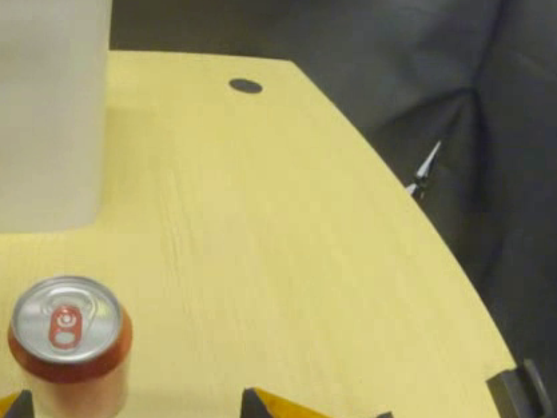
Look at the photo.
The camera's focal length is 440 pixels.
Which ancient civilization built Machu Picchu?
The Inca
Which of the two, the table seen at (x=219, y=255) or the surface at (x=167, y=118), is further from the camera?
the surface at (x=167, y=118)
The pop can seen at (x=71, y=365) — depth?
about 6.3 inches
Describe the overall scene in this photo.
A pale wooden table with an angled right edge fills most of the view, with a drink can at the lower left and part of a whitish, translucent container behind it. Dark material hangs or lies beyond the table, and parts of the gripper with orange-yellow tips show along the bottom edge.
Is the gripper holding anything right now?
No, the gripper doesn't appear to be holding anything.
The surface at (x=267, y=342) and the surface at (x=434, y=195): which of them is farther from the lens?
the surface at (x=434, y=195)
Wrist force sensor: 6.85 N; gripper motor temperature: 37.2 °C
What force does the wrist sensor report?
The wrist sensor reports a force of 6.85 N.
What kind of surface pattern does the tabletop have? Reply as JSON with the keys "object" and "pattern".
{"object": "tabletop", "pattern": "faint wood grain"}
